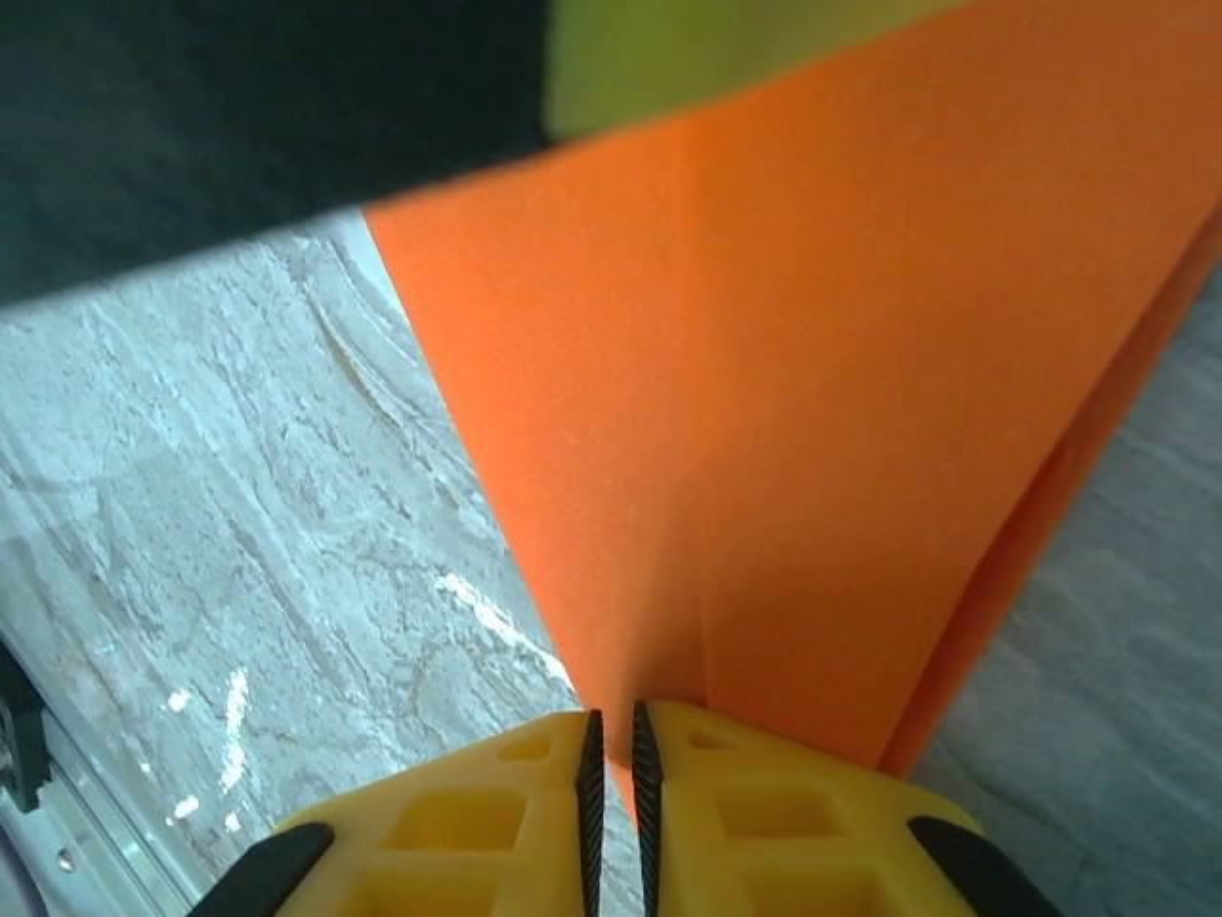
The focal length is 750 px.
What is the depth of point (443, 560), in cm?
11.2
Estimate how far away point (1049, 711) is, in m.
0.07
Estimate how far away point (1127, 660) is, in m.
0.06
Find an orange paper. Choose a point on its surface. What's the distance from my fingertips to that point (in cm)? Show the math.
Where the fingertips would meet: pixel (621, 741), depth ≈ 9.3 cm
Orange paper: pixel (791, 352), depth ≈ 6.7 cm
Ahead = object depth - fingertip depth = 6.7 - 9.3 = -2.6 cm
Right of the fingertips ≈ 1.5 cm
Down from the fingertips ≈ -4.5 cm
Total distance = sqrt(ahead^2 + right^2 + down^2) = sqrt((-2.6)^2 + 1.5^2 + (-4.5)^2) = 5.4 cm
